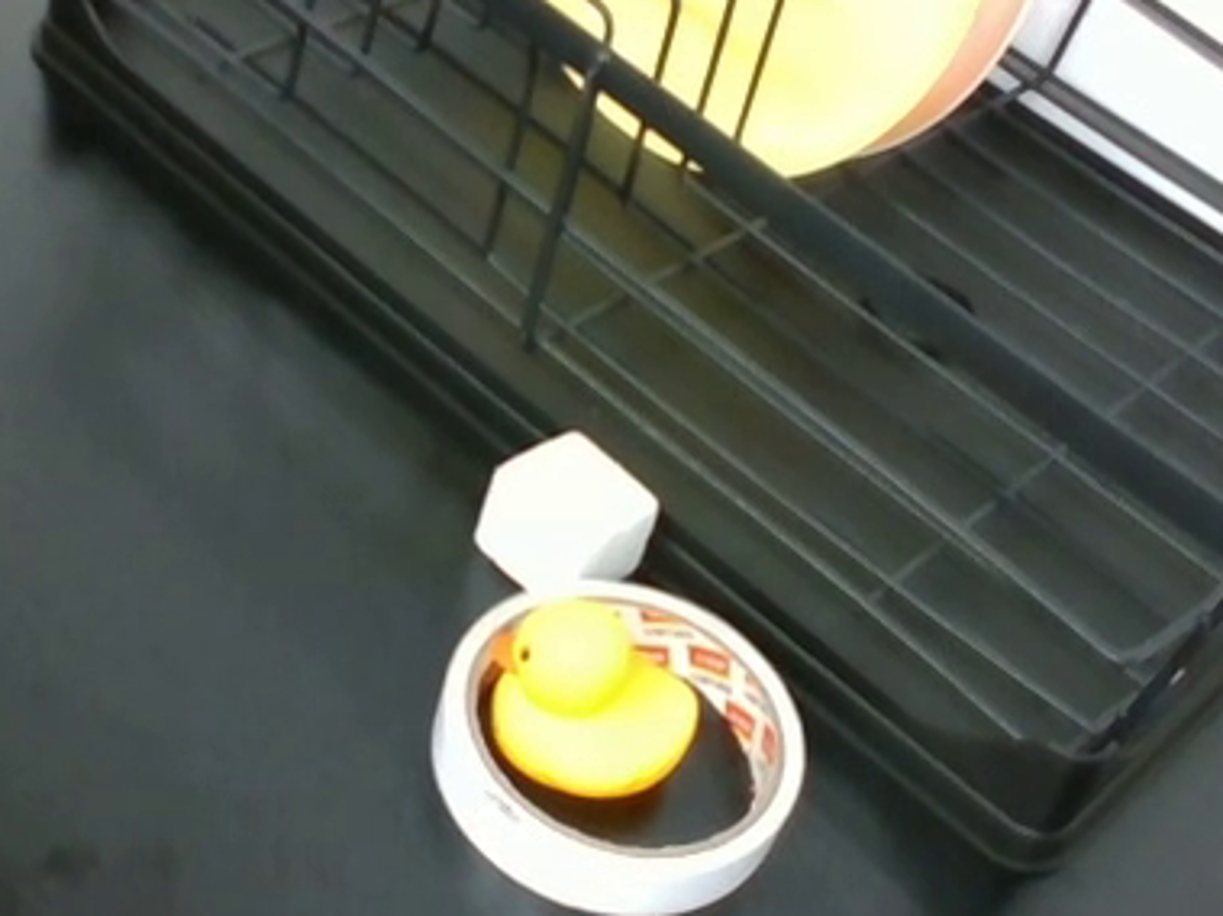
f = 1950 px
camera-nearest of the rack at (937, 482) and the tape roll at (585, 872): tape roll
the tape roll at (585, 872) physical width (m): 0.089
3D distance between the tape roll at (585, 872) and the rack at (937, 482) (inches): 7.6
